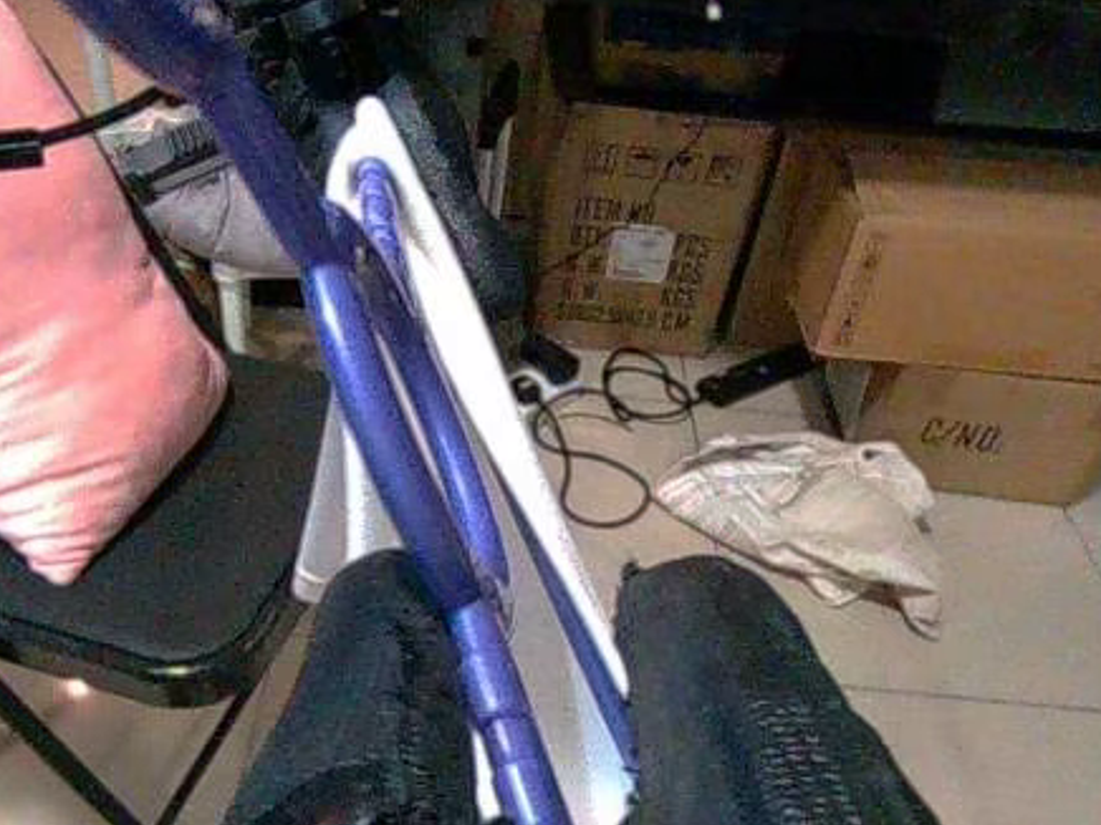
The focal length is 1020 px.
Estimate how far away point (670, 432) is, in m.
1.476
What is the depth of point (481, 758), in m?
0.085
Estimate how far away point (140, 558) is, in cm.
79.2
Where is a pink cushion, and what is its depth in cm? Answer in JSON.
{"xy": [13, 321], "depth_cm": 72.7}
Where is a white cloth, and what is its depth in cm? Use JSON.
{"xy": [827, 510], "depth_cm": 126.0}
